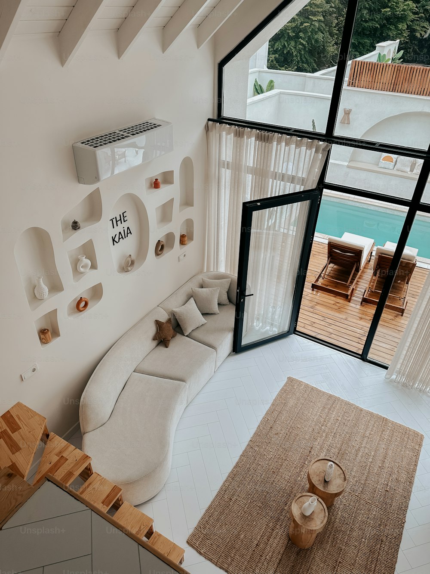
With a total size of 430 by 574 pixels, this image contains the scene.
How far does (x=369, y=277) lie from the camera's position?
6.68m

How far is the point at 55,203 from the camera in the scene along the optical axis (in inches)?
131

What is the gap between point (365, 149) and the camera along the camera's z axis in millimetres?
4180

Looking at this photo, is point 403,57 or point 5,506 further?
point 403,57

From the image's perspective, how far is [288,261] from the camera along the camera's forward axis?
505 centimetres

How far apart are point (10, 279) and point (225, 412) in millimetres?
2588

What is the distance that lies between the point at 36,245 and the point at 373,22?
360 centimetres

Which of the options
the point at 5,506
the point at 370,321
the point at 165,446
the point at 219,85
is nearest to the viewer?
the point at 5,506

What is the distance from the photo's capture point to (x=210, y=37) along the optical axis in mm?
4148

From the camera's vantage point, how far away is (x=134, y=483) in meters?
3.45

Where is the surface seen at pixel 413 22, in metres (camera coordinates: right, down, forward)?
(1.71, -2.29, 3.61)

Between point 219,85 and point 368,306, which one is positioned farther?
point 368,306

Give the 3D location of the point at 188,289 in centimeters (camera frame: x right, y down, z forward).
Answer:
(-33, 3, 534)

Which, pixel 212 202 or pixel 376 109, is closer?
pixel 376 109

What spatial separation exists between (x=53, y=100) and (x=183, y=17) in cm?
143

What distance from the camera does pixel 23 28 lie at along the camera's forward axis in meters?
2.64

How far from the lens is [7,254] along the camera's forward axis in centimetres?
304

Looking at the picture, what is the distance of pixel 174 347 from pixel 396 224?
2.79 metres

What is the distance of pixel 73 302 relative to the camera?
13.1 feet

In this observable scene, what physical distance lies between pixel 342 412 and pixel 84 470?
2741mm

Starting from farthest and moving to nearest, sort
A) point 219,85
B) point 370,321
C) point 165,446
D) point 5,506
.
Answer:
point 370,321 → point 219,85 → point 165,446 → point 5,506

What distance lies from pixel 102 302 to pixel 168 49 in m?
2.48

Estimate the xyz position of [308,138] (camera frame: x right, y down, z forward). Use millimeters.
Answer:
(991, -1576, 4418)
